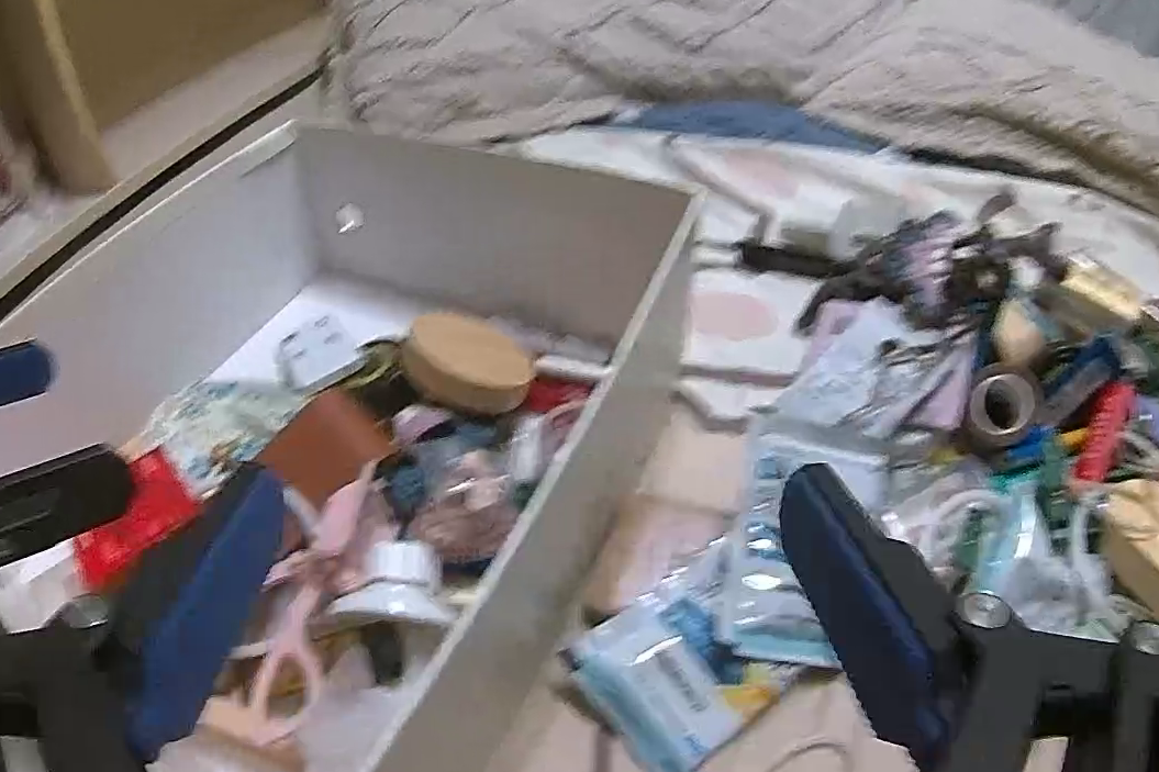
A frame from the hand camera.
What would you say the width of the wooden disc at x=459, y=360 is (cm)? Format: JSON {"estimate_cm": 6.2}
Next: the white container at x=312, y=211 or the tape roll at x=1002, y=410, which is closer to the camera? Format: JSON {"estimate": "tape roll"}
